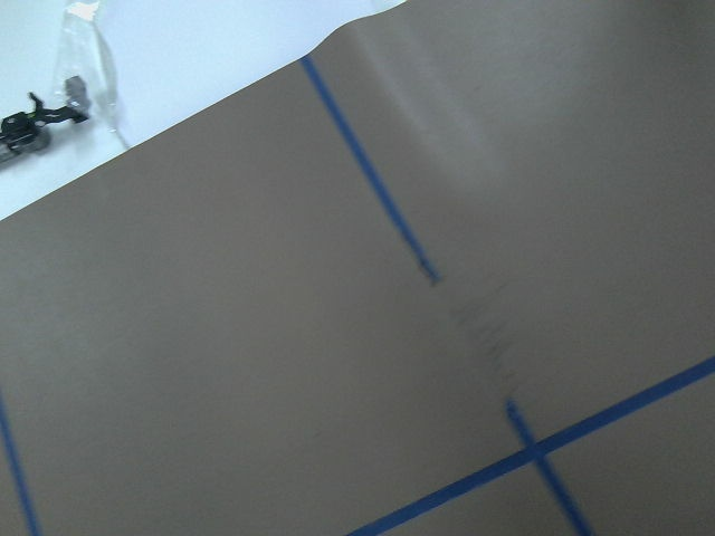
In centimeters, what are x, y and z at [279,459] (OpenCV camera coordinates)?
(-6.2, 15.0, 41.3)

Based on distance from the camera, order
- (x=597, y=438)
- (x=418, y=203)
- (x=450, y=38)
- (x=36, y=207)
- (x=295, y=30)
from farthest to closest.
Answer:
(x=295, y=30), (x=36, y=207), (x=450, y=38), (x=418, y=203), (x=597, y=438)

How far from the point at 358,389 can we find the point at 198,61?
1.493 ft

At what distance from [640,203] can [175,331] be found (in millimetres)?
399

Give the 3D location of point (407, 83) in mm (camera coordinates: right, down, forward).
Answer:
(44, -170, 469)

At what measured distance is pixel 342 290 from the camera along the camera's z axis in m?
0.436

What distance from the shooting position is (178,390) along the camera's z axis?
0.442 meters

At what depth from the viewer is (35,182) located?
2.107 ft

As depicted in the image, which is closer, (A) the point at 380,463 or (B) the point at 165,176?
(A) the point at 380,463

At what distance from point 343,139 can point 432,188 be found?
9.4cm

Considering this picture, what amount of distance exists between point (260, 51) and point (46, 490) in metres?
0.505

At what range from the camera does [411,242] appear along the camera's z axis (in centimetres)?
43.5

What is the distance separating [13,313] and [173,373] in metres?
0.178

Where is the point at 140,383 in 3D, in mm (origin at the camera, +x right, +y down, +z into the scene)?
(-188, 97, 450)

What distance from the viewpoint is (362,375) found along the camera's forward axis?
41.7 cm

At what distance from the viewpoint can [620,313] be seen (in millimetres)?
391

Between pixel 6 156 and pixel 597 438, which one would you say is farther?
pixel 6 156

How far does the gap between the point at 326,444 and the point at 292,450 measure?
29mm

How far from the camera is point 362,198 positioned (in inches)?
17.78

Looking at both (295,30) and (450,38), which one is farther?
(295,30)

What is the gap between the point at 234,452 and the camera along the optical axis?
16.59 inches

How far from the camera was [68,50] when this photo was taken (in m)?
0.672

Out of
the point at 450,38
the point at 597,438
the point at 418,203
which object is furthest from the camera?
the point at 450,38
